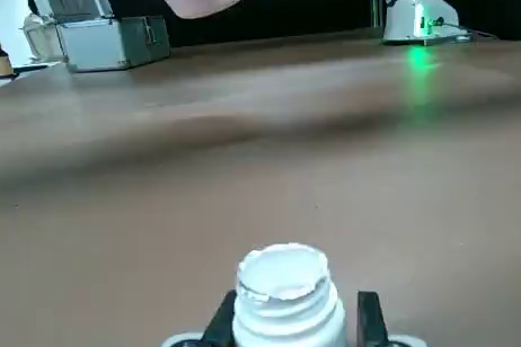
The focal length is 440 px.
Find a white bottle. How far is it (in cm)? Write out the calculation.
Pixel: (288, 326)
Opposite edges: (237, 343), (345, 336)
Size in pixels = √((345 - 237)² + (343 - 336)²) = 108 px
Actual size ≈ 3.0 cm
Depth = focal length · actual size / size in pixels = 440 · 3.0 / 108 = 12.2 cm
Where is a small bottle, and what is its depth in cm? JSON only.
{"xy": [0, 61], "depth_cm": 118.3}
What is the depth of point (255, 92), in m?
0.663
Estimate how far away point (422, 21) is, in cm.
109.9
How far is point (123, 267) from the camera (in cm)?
23.5
